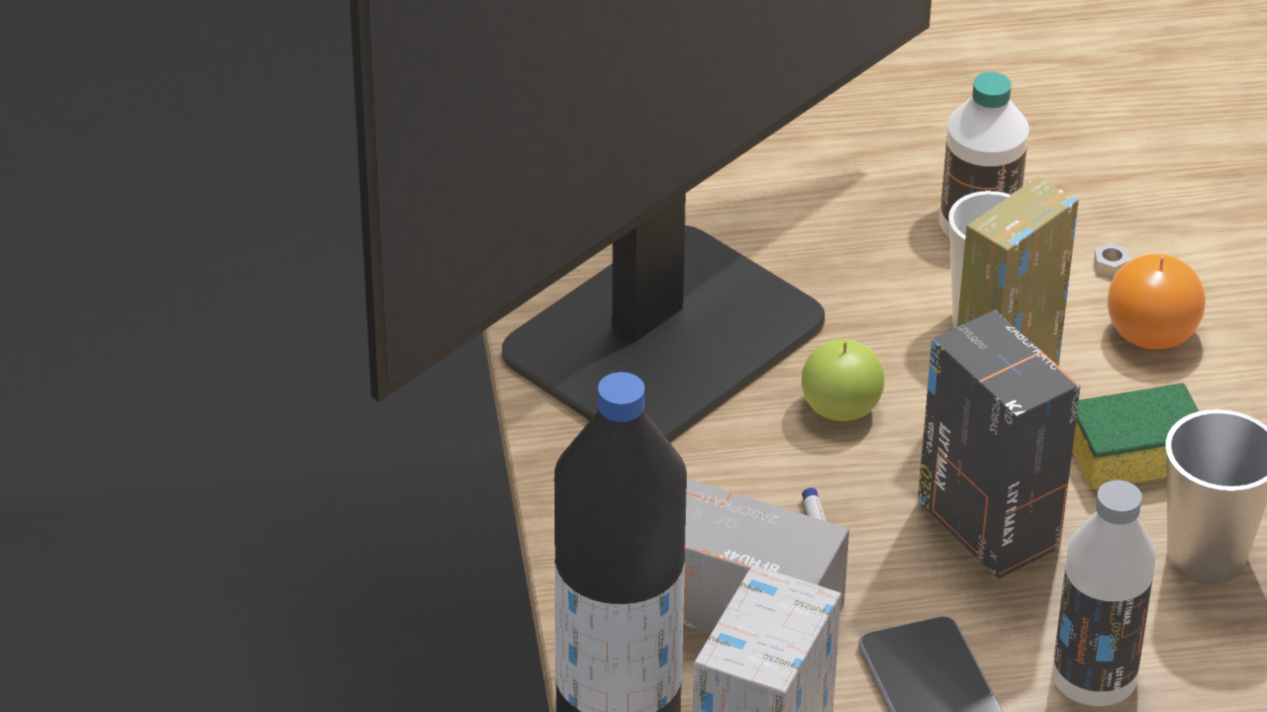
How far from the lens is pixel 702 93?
2.706 metres

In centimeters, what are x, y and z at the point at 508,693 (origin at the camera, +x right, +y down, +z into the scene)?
(-12.2, 32.9, 353.5)

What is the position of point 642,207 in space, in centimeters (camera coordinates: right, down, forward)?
(0.7, -11.2, 272.0)

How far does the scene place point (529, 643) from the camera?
3584mm

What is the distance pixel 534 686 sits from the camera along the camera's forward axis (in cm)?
354.2

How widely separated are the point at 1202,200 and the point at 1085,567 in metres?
0.584

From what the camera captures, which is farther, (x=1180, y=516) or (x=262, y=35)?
(x=262, y=35)

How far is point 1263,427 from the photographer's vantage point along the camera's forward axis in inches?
103.04

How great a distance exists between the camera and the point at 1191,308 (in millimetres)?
2800

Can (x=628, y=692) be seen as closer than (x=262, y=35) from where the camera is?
Yes

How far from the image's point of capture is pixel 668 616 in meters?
2.448

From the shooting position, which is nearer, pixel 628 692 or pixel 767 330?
pixel 628 692

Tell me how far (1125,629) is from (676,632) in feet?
1.031

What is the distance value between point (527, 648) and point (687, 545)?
3.399ft

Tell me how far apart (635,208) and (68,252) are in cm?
144.3

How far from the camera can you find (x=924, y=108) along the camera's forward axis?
3.062 metres

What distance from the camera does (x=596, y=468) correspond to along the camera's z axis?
7.745ft

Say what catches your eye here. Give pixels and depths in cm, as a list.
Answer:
- monitor (580, 168): 263.2 cm
- bottle (1105, 600): 249.1 cm
